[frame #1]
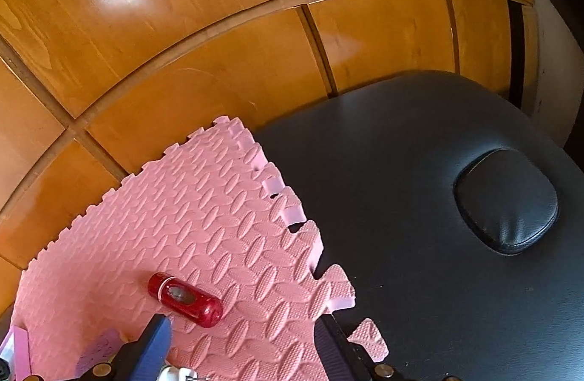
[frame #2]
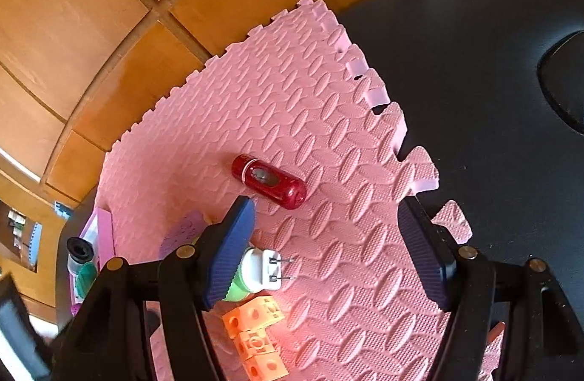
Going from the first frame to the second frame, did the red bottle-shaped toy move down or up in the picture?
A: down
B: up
B
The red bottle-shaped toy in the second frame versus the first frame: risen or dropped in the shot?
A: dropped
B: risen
B
